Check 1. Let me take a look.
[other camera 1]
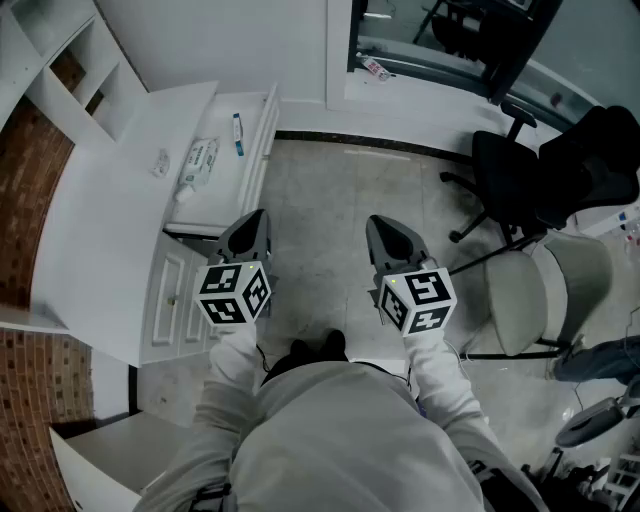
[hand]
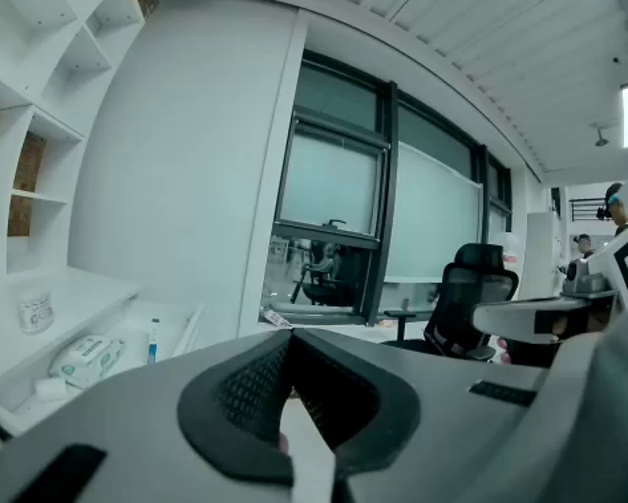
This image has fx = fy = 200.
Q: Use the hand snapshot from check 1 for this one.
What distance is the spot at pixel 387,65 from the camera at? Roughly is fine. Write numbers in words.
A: one thousand two hundred ninety-seven millimetres
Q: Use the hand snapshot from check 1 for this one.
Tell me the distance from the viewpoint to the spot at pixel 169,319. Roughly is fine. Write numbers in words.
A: five hundred sixty-seven millimetres
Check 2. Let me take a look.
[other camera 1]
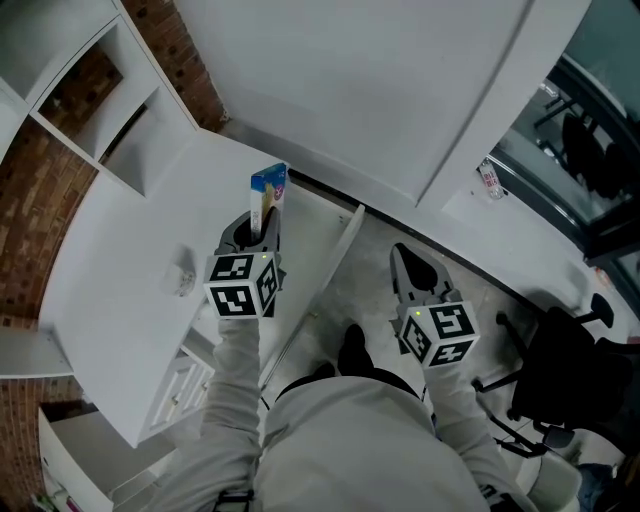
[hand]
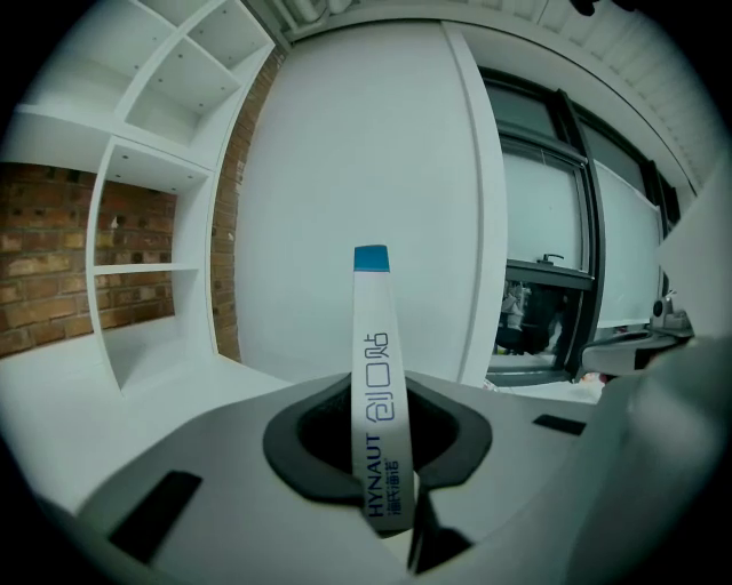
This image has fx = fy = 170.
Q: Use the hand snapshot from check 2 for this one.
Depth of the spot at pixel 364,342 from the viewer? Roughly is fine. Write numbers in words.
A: eighty-five millimetres
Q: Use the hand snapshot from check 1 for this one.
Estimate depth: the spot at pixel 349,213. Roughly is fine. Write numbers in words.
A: one thousand five hundred thirty-seven millimetres
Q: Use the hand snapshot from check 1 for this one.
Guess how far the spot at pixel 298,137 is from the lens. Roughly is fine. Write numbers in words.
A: one thousand three hundred nineteen millimetres
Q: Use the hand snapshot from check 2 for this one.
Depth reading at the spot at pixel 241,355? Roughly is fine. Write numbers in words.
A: seven hundred sixty-nine millimetres
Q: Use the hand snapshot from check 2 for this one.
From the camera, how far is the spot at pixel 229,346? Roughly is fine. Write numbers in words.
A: seven hundred two millimetres
